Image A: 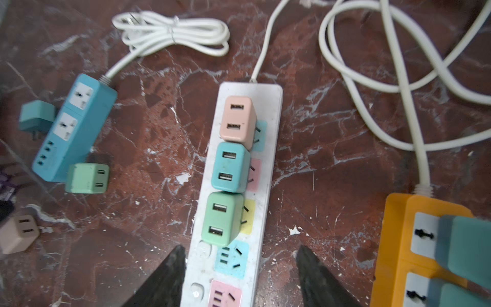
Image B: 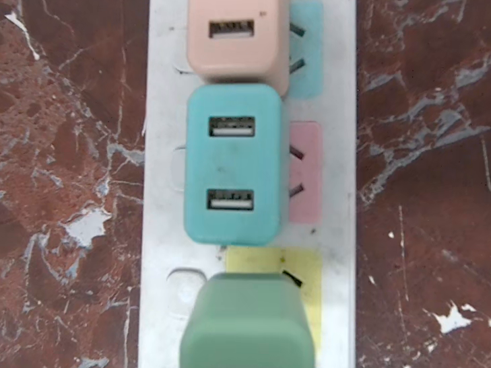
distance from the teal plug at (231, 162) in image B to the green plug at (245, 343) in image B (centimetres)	5
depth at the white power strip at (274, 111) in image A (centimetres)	20
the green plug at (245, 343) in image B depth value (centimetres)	9
